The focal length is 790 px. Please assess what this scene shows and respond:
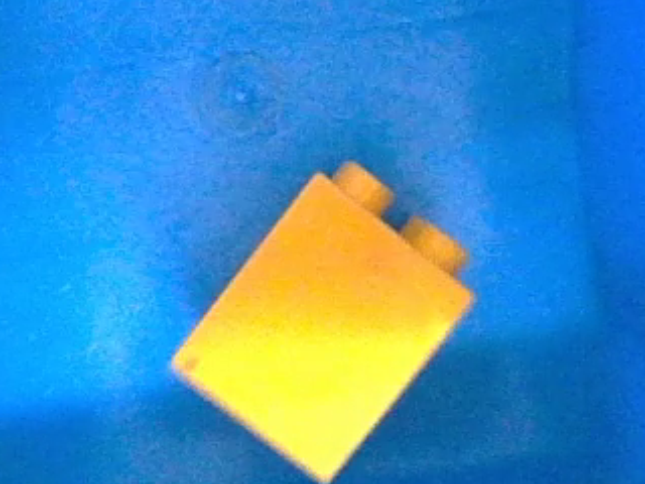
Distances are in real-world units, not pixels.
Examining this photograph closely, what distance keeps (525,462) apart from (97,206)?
98 millimetres

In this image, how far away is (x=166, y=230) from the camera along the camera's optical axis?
0.153 metres

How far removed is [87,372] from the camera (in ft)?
0.511

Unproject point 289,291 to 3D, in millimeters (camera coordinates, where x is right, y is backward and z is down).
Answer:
(-5, -121, 8)

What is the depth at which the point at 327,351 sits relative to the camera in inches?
4.78

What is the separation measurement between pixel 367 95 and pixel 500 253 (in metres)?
0.040

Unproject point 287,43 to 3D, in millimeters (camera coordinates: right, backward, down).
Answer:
(-7, -150, -38)

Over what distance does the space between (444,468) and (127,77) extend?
0.098 m

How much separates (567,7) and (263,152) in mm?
63

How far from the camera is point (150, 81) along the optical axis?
0.151 m

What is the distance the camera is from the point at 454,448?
15.7 centimetres

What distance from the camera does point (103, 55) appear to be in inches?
5.93

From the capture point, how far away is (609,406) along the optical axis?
0.495ft

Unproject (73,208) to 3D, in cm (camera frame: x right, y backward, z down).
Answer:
(-4.8, -15.3, -0.6)

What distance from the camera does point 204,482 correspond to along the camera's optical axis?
0.517 feet

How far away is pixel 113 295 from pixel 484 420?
0.077 meters

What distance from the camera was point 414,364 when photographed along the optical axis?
12.2cm

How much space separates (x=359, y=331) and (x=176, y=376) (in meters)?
0.051
